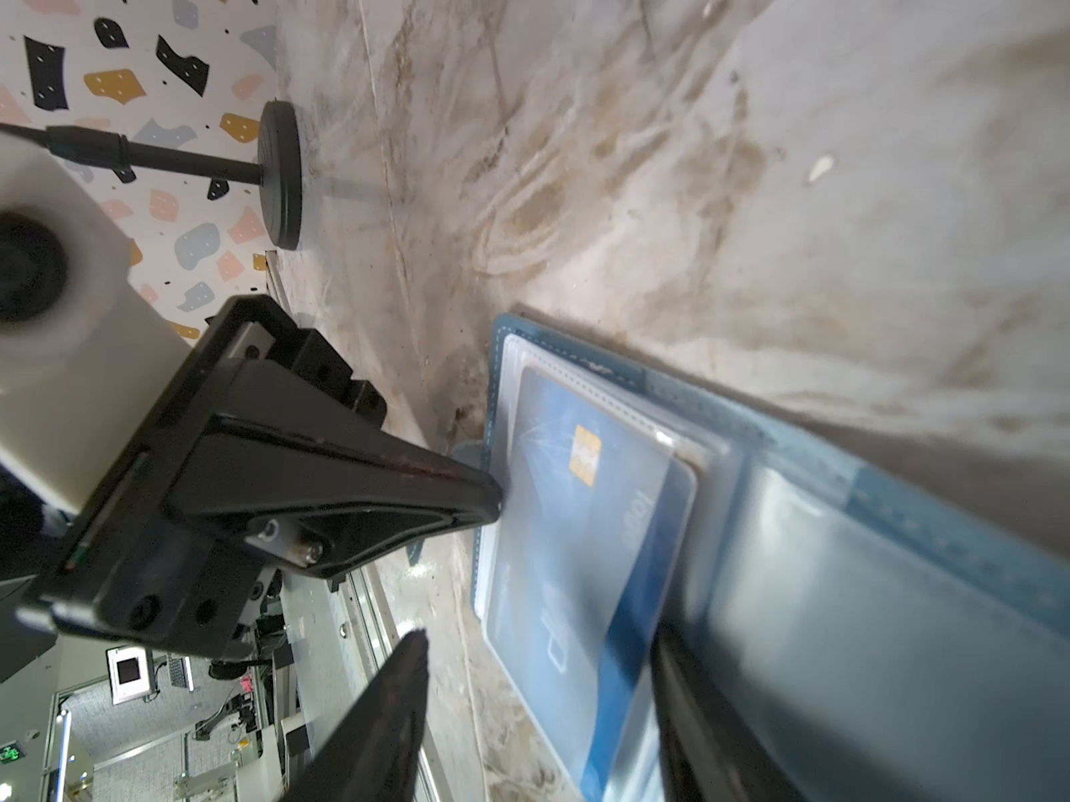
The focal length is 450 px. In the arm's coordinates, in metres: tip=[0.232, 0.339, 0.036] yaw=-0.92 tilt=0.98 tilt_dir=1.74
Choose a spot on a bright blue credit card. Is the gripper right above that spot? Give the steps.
Bright blue credit card: at (575, 556)
Spot straight below the gripper: (591, 632)
Error right in the picture ≈ -0.005 m
Error up in the picture ≈ 0.015 m
Picture right, in the arm's axes = (cos(yaw), sin(yaw)) = (cos(-0.92), sin(-0.92)) = (0.606, -0.796)
Picture up, in the arm's axes = (-sin(yaw), cos(yaw)) = (0.796, 0.606)
Move = error right × picture right + error up × picture up = -0.005 × (0.606, -0.796) + 0.015 × (0.796, 0.606) = (0.009, 0.013) m
Goal = tip + move = (0.232, 0.339) + (0.009, 0.013) = (0.241, 0.352) m
Length of the move = √(0.009² + 0.013²) = 0.016 m
Lined up (within 0.02 m)? 0.016 < 0.02, so yes
